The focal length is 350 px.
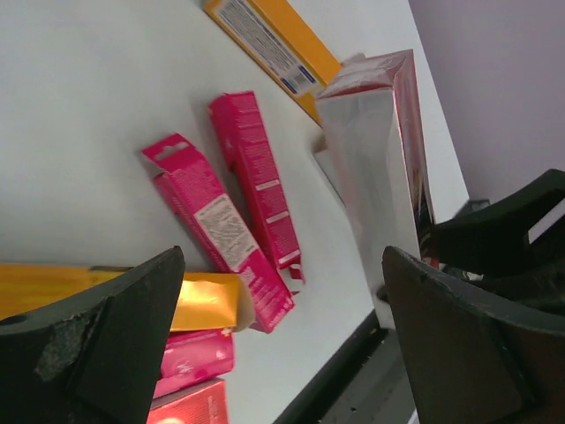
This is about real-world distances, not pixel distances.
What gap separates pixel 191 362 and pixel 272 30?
29.5cm

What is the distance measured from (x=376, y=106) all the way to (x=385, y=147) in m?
0.022

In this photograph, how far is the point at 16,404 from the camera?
0.061m

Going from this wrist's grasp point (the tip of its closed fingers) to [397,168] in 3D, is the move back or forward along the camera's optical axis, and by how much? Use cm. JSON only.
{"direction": "forward", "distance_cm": 3.1}

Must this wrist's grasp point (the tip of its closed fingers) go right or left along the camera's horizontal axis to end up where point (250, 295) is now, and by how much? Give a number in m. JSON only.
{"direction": "left", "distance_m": 0.026}

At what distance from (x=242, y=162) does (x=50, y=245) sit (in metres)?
0.152

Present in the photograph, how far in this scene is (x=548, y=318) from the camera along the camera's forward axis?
0.075 meters

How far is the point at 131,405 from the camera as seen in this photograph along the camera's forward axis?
0.100 meters

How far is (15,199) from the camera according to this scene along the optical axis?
217 mm

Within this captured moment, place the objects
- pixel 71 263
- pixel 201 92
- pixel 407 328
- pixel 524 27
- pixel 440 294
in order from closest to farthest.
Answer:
pixel 440 294 → pixel 407 328 → pixel 71 263 → pixel 201 92 → pixel 524 27

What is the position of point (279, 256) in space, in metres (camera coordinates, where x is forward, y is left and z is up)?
(0.307, 0.006, -0.037)

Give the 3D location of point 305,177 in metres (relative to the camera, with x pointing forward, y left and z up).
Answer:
(0.390, -0.022, 0.041)

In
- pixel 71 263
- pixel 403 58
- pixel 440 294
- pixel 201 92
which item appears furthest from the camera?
pixel 201 92

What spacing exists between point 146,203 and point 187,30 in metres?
0.166

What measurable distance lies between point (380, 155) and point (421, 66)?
21.46 inches

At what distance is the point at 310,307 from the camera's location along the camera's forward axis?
0.374 metres

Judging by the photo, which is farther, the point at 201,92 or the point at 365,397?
the point at 365,397

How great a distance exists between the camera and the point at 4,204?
8.40 inches

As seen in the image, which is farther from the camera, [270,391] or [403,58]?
[270,391]

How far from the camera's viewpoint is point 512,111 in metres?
0.651

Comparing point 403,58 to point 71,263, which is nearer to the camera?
point 403,58

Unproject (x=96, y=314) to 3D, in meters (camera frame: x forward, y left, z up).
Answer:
(0.082, 0.045, -0.024)

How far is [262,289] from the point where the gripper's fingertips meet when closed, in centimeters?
15.2

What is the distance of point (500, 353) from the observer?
6.9 cm

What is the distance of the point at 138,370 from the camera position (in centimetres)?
10.5

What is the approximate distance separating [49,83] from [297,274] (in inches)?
10.01

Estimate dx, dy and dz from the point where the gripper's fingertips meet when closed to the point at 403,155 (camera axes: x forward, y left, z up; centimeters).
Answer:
(2.6, -6.2, 4.8)
